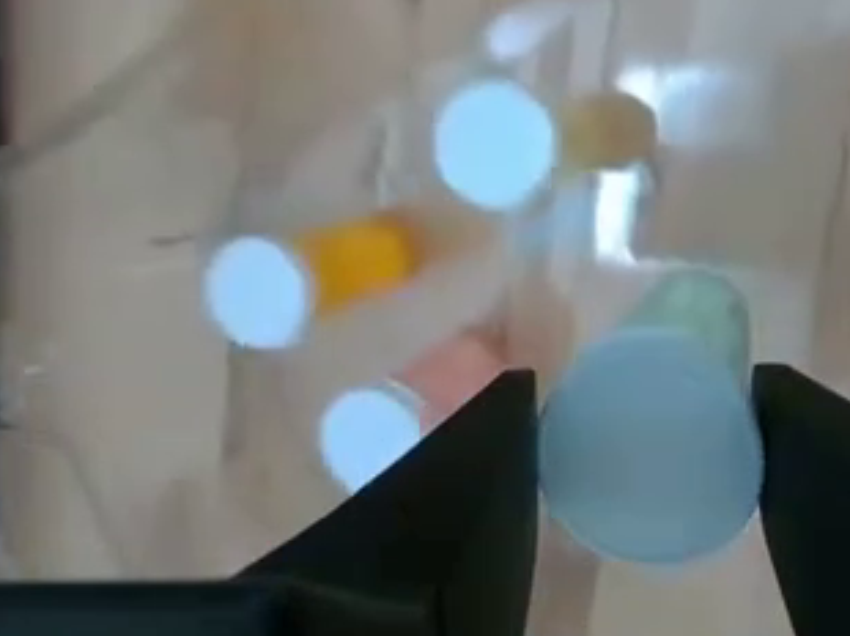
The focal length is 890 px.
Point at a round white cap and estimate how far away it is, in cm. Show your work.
Pixel: (371, 431)
Endpoints: (328, 467), (402, 393)
Apparent span = √((402 − 328)² + (467 − 393)²) = 105 px
Actual span ≈ 2.6 cm
Distance from the camera = focal length × actual span ÷ apparent span = 890 × 2.6 ÷ 105 = 22.0 cm
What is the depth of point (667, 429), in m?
0.099
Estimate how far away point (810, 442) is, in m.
0.084
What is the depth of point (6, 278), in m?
0.316
